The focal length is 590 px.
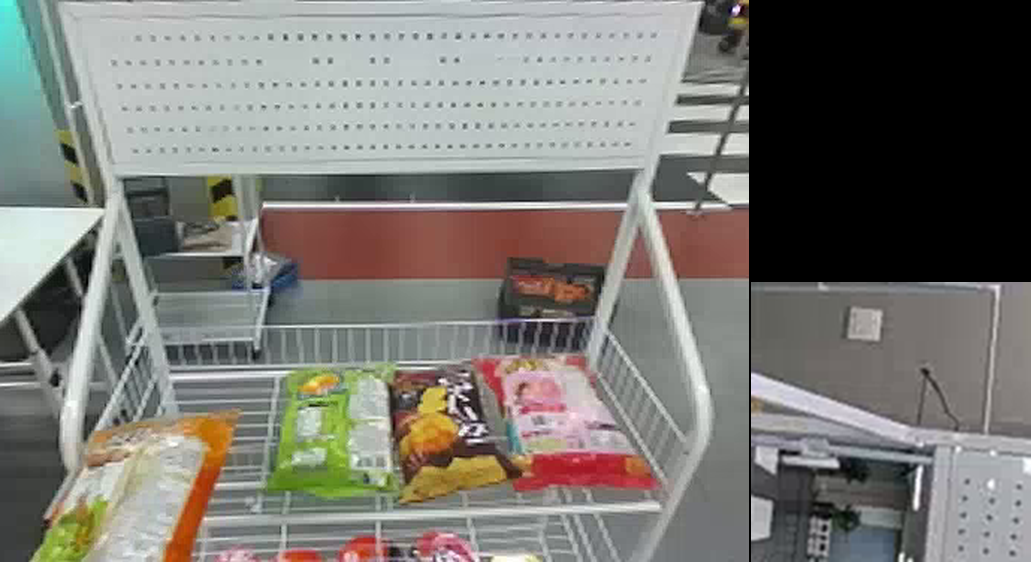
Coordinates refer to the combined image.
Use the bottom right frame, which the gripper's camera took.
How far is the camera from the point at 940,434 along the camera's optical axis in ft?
1.934

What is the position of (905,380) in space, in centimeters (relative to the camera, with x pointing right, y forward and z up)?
(4.5, 230.4, 15.4)

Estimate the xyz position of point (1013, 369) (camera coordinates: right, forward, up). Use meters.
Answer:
(0.438, 2.330, 0.187)

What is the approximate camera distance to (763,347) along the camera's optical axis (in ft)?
7.531

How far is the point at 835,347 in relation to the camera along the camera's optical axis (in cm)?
230.8

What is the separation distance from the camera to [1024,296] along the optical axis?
7.802ft

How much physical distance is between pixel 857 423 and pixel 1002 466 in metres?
0.166

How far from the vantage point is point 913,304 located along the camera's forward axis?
234.9 centimetres

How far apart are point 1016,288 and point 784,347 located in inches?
35.28

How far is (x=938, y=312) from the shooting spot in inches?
92.50

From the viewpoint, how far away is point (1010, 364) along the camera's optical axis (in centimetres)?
233.4

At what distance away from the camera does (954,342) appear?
7.661 ft

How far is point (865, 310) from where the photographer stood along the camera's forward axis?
2330mm

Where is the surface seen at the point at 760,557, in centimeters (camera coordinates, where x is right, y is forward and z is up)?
(-179.4, 778.1, -187.5)
